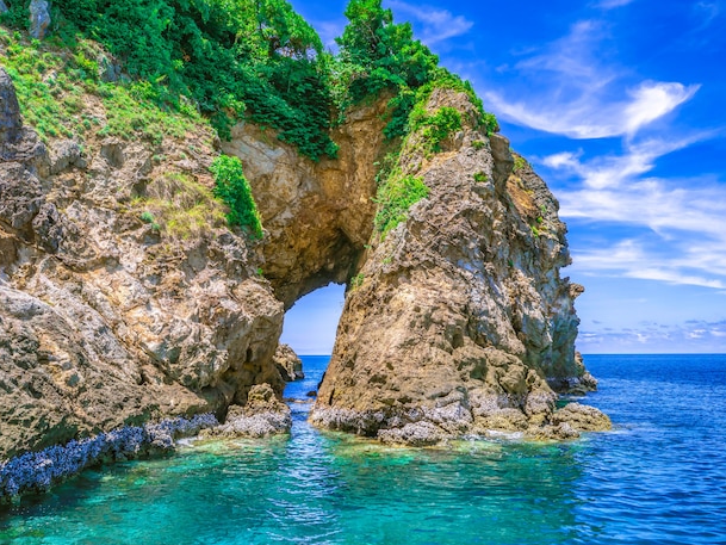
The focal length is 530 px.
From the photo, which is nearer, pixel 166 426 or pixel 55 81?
pixel 166 426

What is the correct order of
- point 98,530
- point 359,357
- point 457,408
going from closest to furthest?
1. point 98,530
2. point 457,408
3. point 359,357

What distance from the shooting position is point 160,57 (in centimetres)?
2439

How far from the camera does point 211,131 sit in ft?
81.8

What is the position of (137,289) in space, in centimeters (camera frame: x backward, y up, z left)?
(-1801, -56, 761)

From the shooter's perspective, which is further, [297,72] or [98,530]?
[297,72]

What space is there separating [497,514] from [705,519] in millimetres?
4293

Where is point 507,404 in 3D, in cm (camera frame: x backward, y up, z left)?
(-2102, -521, -568)

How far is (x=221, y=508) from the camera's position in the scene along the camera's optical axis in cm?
1112

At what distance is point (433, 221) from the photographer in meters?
24.2

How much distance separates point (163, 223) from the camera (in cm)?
1994

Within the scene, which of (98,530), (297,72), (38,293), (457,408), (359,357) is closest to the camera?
(98,530)

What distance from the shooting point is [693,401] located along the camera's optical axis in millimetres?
36584

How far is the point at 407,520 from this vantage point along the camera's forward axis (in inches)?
416

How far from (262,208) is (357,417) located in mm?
14340

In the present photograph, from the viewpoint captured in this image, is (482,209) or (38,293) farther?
(482,209)

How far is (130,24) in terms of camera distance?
23.9 m

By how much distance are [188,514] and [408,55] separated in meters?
25.6

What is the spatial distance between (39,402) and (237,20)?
24.4 meters

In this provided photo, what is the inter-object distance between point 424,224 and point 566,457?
11.7 metres

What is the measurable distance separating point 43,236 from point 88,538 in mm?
10286

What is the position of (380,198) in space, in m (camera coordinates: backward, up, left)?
(-27.36, 3.79, -0.92)

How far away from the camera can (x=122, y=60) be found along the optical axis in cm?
2321
